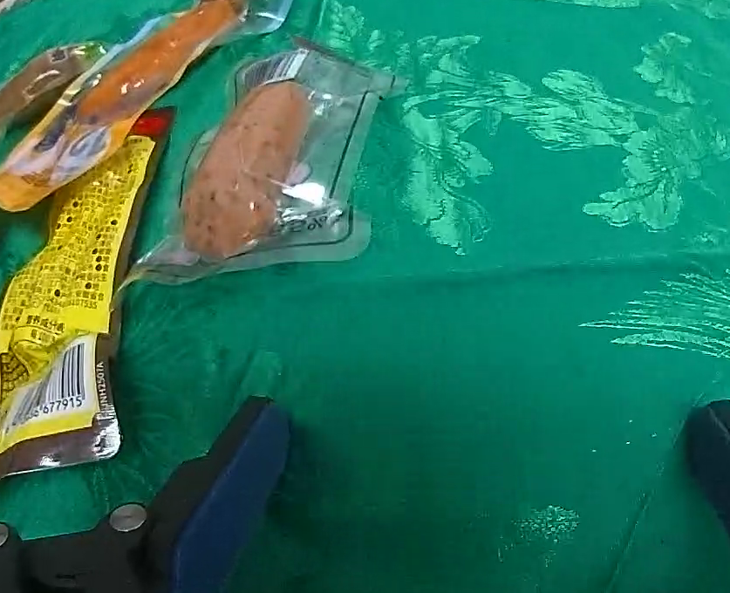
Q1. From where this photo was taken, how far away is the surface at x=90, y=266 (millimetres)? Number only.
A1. 152

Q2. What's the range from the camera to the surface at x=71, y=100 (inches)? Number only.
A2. 9

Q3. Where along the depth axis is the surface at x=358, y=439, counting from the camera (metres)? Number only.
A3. 0.12

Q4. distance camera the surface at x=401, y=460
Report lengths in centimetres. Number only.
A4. 12

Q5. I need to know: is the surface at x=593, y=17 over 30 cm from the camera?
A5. Nope

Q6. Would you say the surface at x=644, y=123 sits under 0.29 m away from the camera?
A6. Yep

